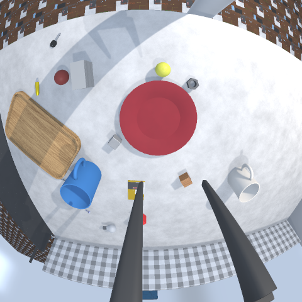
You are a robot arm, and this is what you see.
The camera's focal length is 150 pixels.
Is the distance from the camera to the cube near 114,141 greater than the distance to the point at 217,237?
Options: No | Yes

No

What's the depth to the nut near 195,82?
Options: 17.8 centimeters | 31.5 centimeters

31.5 centimeters

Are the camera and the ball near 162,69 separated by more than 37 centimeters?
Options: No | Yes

No

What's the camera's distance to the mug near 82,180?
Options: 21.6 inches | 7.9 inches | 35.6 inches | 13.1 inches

13.1 inches

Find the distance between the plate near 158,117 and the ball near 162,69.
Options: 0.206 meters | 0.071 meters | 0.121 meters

0.121 meters

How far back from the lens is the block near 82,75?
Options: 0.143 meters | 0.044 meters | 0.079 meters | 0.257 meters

0.257 meters

